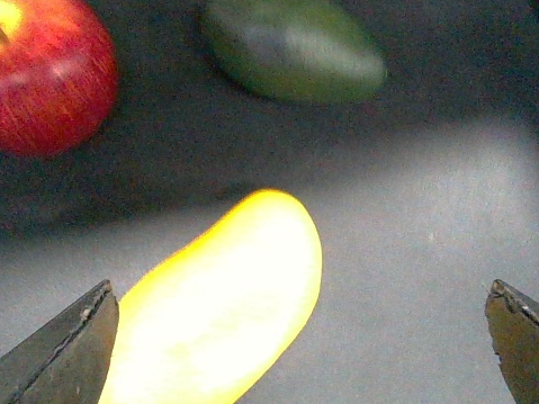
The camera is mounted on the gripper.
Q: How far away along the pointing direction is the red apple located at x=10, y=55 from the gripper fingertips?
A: 7.9 centimetres
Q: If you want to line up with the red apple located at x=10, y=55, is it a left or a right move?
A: left
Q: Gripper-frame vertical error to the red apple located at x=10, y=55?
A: 3.4 centimetres up
